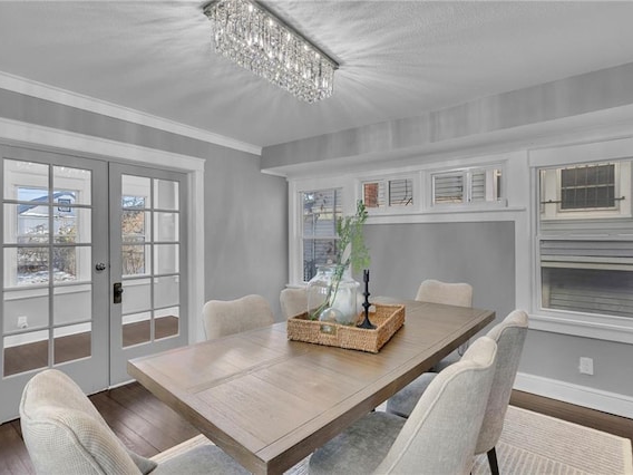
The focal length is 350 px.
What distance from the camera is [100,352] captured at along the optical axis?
3.12 metres

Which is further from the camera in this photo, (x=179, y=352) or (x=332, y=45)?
(x=332, y=45)

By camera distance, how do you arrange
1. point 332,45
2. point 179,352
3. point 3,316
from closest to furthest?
point 179,352
point 332,45
point 3,316

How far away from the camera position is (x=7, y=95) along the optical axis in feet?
8.24

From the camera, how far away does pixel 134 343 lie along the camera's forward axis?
334 cm

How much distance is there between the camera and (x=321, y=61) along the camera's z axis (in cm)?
215

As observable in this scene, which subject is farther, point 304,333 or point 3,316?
point 3,316

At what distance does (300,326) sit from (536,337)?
7.93 ft

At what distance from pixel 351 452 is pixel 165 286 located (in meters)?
2.80

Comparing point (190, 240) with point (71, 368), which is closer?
point (71, 368)

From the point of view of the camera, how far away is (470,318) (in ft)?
7.06

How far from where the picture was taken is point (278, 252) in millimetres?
4667

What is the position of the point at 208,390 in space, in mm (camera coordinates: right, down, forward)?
(-366, 522, 1212)

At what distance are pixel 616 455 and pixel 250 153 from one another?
162 inches

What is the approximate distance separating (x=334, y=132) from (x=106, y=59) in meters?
2.12

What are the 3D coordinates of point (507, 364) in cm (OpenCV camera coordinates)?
(81, 54, 148)

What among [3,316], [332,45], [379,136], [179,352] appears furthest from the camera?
[379,136]

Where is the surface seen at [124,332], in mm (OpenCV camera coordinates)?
(-1764, 875, 3283)

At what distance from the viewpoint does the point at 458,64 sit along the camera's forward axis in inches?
89.2

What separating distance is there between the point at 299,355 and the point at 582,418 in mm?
2457

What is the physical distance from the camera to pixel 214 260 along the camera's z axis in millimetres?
3866

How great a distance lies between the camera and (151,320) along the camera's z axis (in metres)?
3.47

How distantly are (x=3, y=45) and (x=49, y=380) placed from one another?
2164mm
